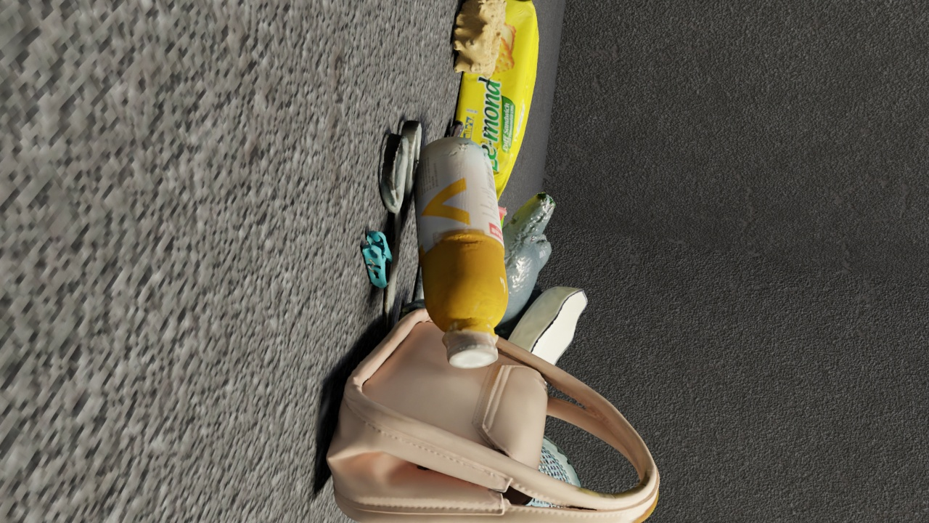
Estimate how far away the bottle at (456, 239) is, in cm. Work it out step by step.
Opposite edges: (449, 137), (471, 369)
Actual span: about 18.3 cm
Span in the image = sqrt((471 - 449)^2 + (369 - 137)^2) = 233 px
Focal length: about 670 px
Depth = focal length * actual span / span in the image = 670 * 18.3 / 233 = 52.6 cm
